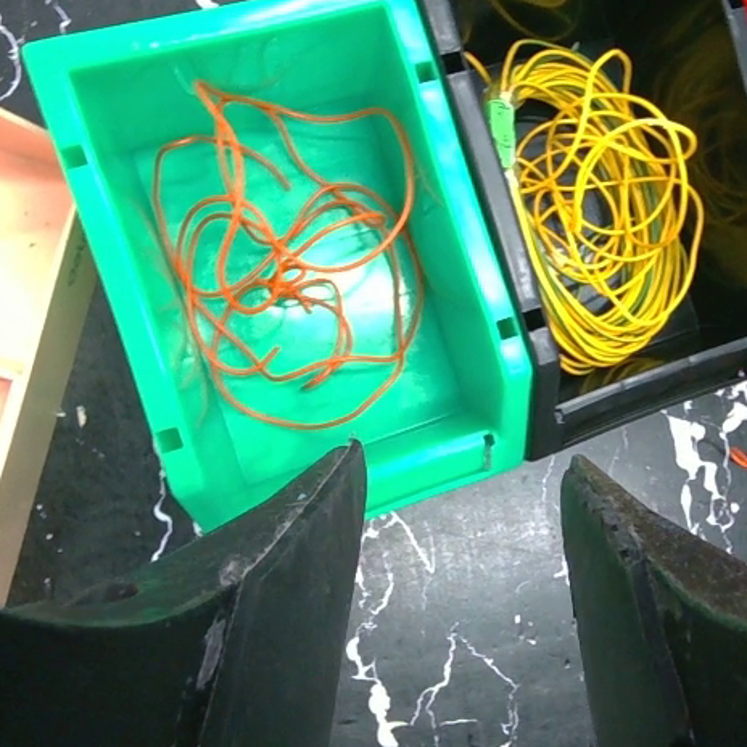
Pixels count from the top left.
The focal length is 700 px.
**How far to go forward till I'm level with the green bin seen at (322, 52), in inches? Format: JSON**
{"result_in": 6.3}

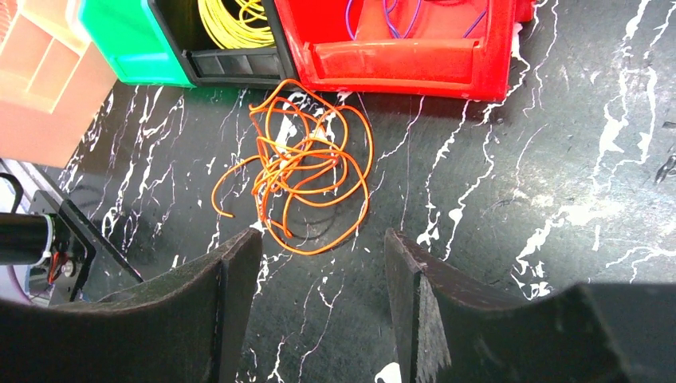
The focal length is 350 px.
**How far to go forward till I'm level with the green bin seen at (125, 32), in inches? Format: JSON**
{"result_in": 10.0}

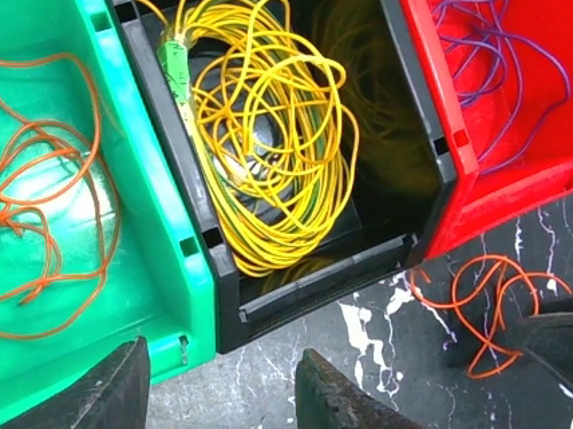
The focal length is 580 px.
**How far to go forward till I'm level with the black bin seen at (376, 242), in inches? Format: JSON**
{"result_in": 4.7}

